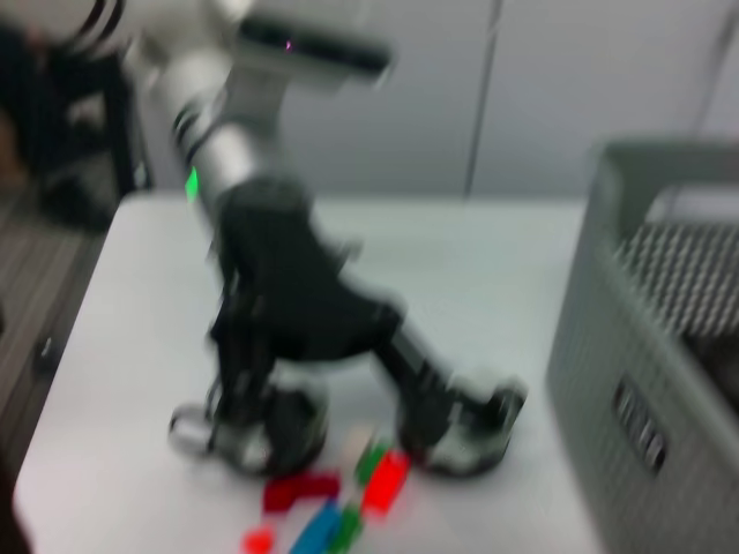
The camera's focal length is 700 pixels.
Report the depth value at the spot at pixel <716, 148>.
46.8 centimetres
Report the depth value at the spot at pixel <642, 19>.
75.4 centimetres
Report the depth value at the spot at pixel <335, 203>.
74.8 centimetres
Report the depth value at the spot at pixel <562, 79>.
80.3 centimetres
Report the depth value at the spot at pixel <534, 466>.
46.4 centimetres
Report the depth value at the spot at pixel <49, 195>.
204.7 centimetres
